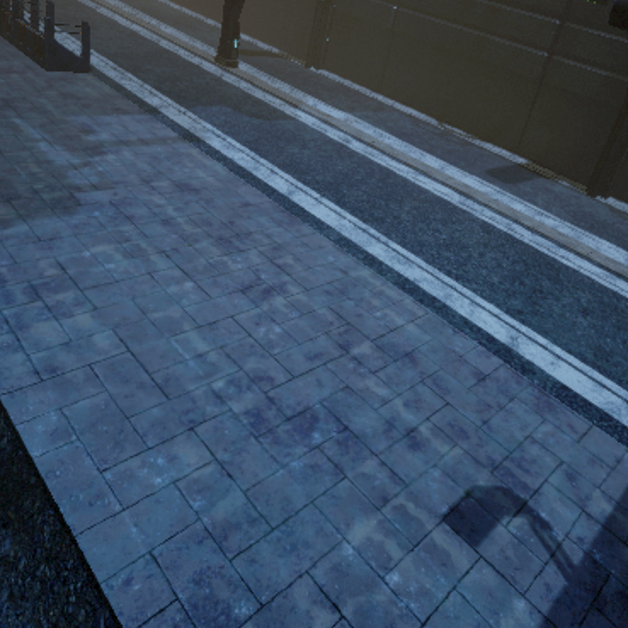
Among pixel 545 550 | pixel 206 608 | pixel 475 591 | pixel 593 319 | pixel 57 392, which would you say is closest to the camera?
pixel 206 608

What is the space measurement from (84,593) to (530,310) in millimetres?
6625

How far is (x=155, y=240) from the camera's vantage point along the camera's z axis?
8006 millimetres

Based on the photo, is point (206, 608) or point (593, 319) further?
point (593, 319)

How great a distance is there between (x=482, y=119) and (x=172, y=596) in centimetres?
1597

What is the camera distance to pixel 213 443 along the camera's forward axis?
538cm

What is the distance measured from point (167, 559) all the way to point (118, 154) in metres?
7.86

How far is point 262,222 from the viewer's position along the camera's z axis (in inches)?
357

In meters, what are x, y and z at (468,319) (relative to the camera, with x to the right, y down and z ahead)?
(2.27, 0.04, 7.82)

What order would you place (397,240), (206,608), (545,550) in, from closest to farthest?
(206,608)
(545,550)
(397,240)

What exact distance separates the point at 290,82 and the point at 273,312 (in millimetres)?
13172

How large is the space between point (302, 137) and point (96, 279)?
765 centimetres

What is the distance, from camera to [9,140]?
9797 millimetres

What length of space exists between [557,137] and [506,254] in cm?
738

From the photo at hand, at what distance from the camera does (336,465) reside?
17.7 feet

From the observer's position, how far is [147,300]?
271 inches

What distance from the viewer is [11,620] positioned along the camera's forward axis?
15.3ft

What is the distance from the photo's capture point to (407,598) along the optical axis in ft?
14.9

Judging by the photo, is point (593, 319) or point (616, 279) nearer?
point (593, 319)

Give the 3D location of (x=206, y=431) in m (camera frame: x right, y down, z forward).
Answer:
(-0.97, 1.04, 5.48)

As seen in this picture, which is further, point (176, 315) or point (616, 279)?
point (616, 279)

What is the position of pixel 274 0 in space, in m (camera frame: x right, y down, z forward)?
(-1.70, -13.48, 21.80)

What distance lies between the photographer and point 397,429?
232 inches
